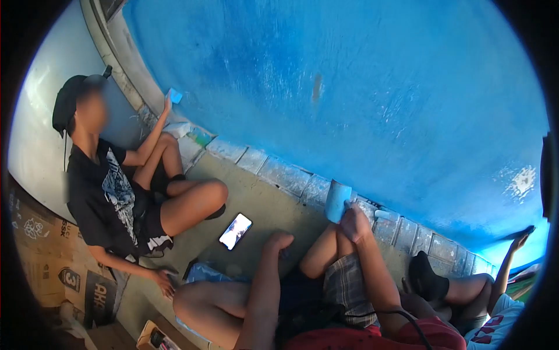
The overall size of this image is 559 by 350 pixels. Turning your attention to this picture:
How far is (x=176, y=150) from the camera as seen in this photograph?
0.770 m

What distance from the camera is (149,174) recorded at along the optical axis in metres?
0.673

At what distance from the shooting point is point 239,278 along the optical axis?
483mm

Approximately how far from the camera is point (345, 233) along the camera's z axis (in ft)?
1.575

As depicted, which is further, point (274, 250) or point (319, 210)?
point (319, 210)

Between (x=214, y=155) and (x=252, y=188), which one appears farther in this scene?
(x=214, y=155)

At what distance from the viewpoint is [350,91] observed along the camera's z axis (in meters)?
0.355

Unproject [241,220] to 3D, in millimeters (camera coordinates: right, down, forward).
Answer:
(-154, 161, 659)

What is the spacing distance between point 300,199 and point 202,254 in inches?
17.77

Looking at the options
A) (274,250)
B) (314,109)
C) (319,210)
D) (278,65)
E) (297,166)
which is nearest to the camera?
(278,65)

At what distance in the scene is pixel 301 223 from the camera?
0.646m

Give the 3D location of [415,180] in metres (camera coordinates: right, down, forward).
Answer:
(0.421, 0.009, 0.446)

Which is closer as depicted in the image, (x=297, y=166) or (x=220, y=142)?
(x=297, y=166)

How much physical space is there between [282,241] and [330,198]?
0.671 feet

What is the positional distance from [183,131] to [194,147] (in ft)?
0.548

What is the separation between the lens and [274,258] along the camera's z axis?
0.488 m

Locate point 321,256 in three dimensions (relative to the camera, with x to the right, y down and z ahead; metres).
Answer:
(0.121, 0.239, 0.500)

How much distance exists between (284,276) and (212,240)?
309mm

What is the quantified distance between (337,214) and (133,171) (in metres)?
0.949

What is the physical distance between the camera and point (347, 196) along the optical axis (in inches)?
19.17

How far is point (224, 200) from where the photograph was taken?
1.885ft

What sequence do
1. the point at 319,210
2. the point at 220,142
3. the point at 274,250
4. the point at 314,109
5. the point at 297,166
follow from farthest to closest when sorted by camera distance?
the point at 220,142
the point at 297,166
the point at 319,210
the point at 274,250
the point at 314,109

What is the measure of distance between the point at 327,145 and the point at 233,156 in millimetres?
449
